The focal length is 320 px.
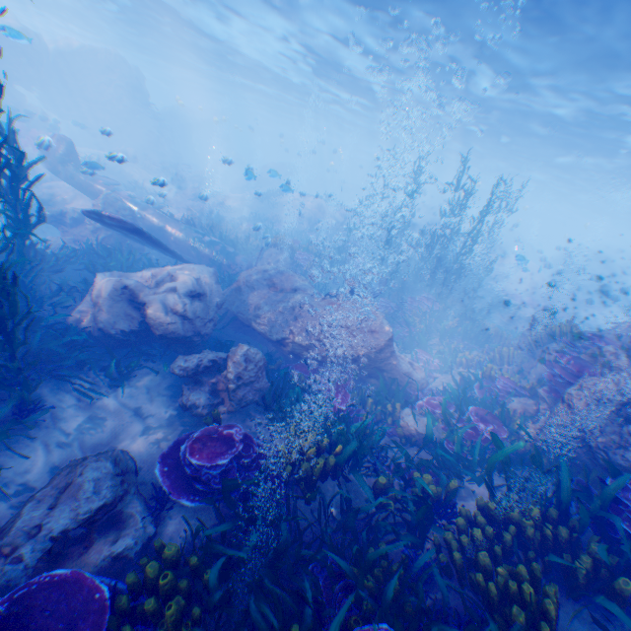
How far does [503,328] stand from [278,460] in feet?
57.4

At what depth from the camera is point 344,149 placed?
70.6m

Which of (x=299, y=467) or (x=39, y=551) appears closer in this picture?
(x=39, y=551)

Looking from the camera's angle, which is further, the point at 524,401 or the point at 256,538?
the point at 524,401

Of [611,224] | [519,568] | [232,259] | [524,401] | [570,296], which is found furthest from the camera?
[611,224]

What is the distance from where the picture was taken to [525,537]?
4.57 meters

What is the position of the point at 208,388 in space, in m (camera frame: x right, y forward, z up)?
(-2.46, 7.27, -1.69)

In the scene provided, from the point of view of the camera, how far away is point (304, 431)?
671cm

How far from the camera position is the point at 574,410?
20.7ft

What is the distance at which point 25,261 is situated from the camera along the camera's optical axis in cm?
717

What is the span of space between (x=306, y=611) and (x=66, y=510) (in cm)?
334

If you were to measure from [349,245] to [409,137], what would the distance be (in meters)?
26.2

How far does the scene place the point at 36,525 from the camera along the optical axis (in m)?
4.00

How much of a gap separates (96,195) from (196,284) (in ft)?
35.1

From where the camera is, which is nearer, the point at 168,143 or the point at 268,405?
the point at 268,405

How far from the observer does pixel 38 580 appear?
331 cm

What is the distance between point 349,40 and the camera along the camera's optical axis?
1842 cm

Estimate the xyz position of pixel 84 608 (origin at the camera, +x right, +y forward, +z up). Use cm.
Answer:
(-237, 323, -301)

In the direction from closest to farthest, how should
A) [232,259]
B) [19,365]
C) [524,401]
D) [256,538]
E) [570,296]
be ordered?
[256,538], [19,365], [524,401], [232,259], [570,296]

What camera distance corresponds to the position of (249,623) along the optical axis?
155 inches

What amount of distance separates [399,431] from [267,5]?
2254 cm

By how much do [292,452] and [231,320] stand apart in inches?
211

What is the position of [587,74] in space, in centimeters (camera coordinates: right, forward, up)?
(1238, 1438, 1099)
